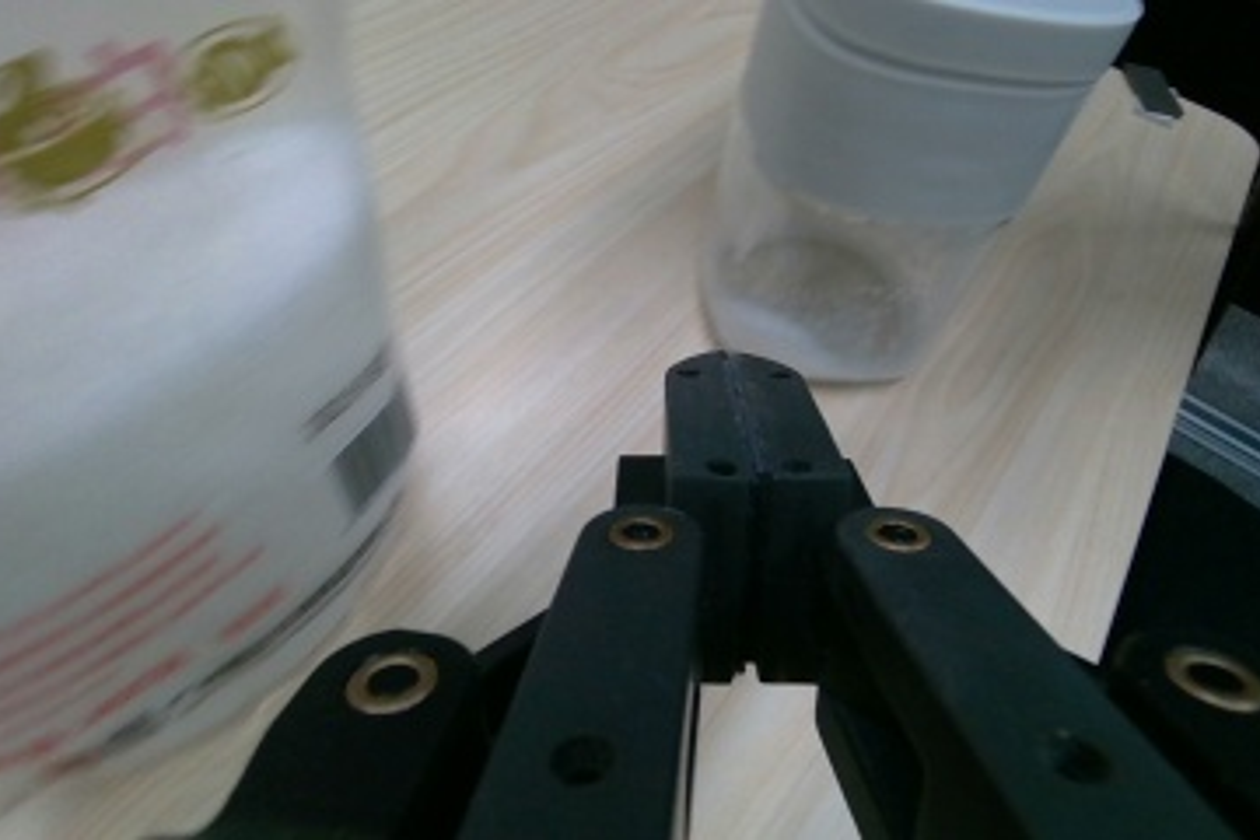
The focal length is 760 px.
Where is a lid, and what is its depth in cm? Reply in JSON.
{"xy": [999, 40], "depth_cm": 15.3}
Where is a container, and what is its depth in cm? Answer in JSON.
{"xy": [908, 103], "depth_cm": 16.5}
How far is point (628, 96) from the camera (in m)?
0.32
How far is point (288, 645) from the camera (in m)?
0.15
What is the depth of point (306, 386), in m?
0.12
